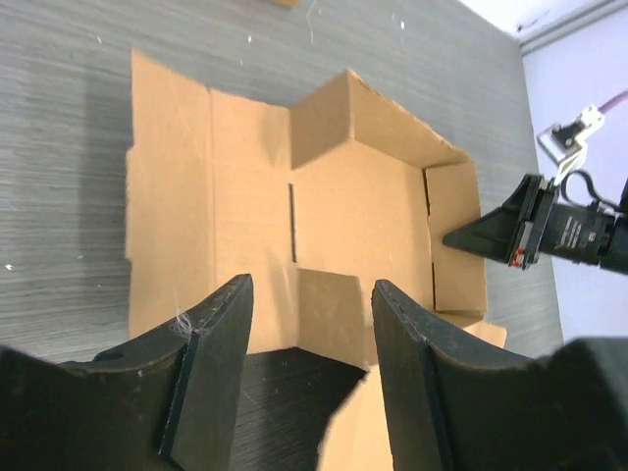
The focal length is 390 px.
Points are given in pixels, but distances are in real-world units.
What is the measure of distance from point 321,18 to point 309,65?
6.6 cm

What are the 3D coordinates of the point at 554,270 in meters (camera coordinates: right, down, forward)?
(0.477, 0.066, 0.758)

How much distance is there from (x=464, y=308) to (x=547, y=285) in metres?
0.342

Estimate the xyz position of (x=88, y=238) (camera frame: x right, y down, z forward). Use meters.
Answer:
(-0.148, 0.001, 0.250)

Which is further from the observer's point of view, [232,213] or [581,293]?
[581,293]

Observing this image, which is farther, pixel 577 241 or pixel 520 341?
pixel 520 341

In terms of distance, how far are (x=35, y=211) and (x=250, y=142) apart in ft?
0.503

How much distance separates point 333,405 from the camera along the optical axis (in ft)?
1.172

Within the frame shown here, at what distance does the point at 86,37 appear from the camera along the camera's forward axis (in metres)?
0.266

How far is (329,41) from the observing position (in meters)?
0.419

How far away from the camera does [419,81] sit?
1.707 feet

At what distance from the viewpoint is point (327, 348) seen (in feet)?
0.973

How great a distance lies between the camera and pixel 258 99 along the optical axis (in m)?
0.350

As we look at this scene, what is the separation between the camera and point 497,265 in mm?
590

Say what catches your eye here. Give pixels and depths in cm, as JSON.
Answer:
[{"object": "paper box", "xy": [353, 206], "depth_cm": 38.7}, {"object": "grey table", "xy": [59, 147], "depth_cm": 24.6}]

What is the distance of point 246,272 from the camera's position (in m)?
0.294

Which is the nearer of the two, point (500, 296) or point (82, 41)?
point (82, 41)

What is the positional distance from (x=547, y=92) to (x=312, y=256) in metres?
0.712
